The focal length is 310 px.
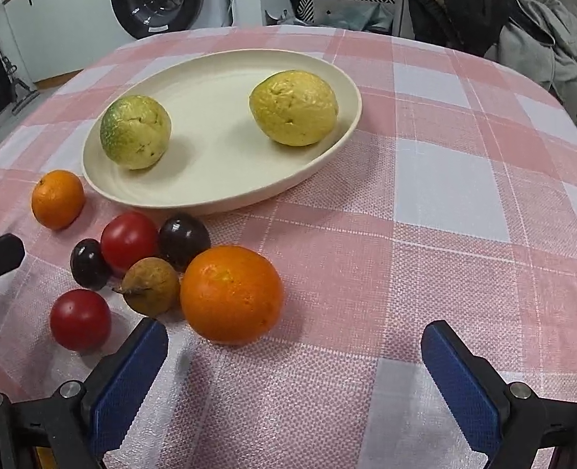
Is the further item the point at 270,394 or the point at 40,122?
the point at 40,122

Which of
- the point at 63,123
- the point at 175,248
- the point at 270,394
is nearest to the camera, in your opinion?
the point at 270,394

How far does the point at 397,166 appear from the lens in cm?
18.3

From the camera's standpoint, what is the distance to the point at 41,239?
166mm

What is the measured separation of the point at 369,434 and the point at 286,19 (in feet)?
4.396

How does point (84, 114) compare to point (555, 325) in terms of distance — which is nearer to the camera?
point (555, 325)

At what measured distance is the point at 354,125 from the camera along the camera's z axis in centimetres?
16.3

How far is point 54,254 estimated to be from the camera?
0.157 m

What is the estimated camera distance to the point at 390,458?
0.091m

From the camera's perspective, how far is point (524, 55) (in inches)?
23.80

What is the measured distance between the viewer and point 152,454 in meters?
0.095

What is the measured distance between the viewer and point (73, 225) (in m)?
0.171

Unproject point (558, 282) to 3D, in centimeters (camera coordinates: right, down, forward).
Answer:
(15.2, 2.7, 12.5)

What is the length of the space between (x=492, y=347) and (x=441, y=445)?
50mm

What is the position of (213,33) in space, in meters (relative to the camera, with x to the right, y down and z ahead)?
(-0.109, -0.289, 0.376)

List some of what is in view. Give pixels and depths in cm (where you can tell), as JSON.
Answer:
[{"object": "larger orange", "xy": [231, 294], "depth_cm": 10.6}, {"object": "yellow citrus", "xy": [294, 107], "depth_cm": 15.8}, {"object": "cream plate", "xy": [187, 196]}, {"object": "green-yellow citrus", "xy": [135, 131], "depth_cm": 15.8}, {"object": "brownish small fruit", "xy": [150, 285], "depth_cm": 11.9}]

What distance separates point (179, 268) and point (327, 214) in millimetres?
79

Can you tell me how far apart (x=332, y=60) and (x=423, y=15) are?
1.944 feet
